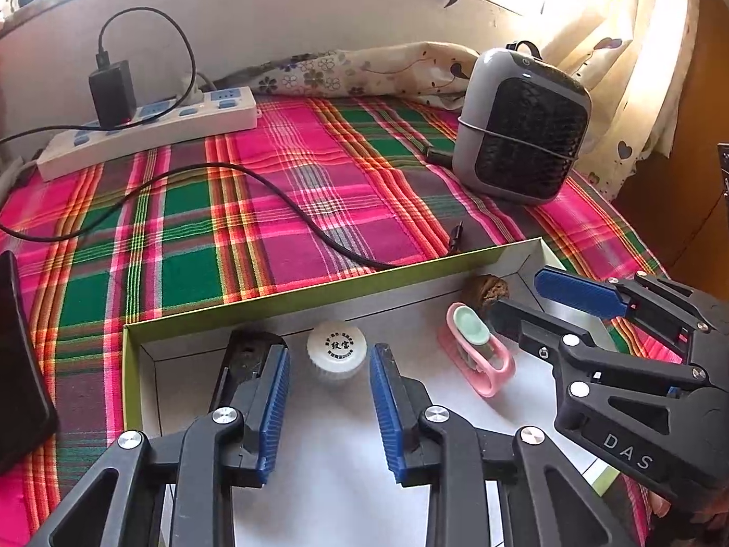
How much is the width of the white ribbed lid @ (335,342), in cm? Around 2.6cm.
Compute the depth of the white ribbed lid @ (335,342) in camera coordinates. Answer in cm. Around 14.0cm.
